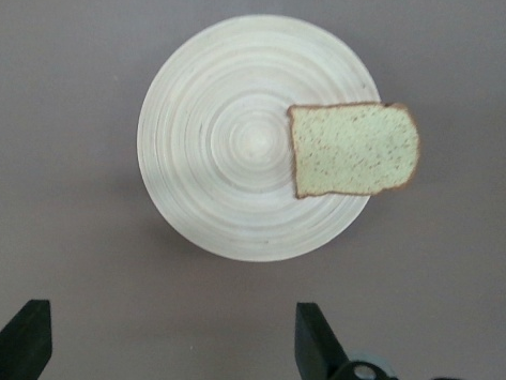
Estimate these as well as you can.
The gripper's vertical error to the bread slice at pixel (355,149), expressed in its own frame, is 39 mm up.
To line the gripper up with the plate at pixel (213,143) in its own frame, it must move 42 mm up.
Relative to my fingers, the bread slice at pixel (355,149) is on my right.
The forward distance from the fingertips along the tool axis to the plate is 367 mm.
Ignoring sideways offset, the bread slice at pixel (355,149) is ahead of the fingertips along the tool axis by 321 mm.
